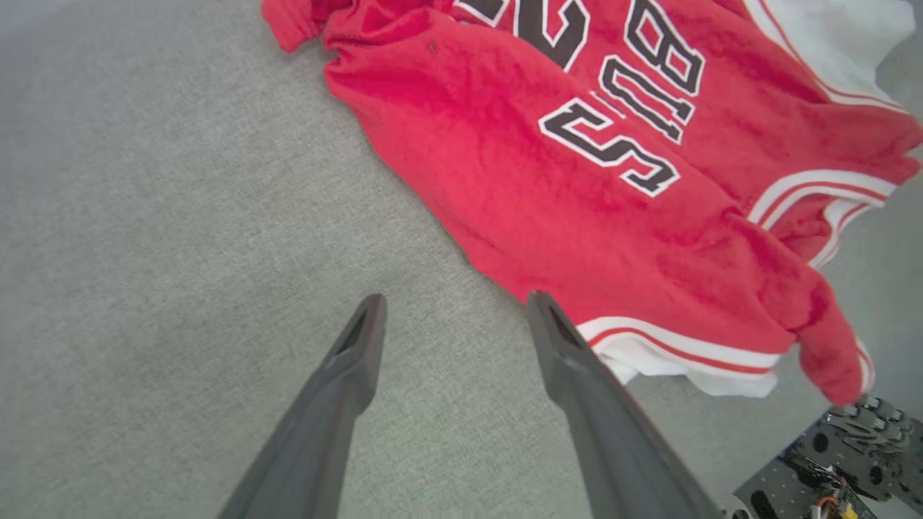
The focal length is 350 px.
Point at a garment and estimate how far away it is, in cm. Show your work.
Location: (581, 213)
Endpoints: (485, 273), (641, 120)
Size in the image = sqrt((641 - 485)**2 + (273 - 120)**2) = 219 px
Physical size ~ 13.0 cm
Depth = focal length * physical size / size in the image = 350 * 13.0 / 219 = 20.8 cm
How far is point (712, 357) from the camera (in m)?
0.192
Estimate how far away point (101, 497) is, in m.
0.165
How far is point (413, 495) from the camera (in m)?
0.197
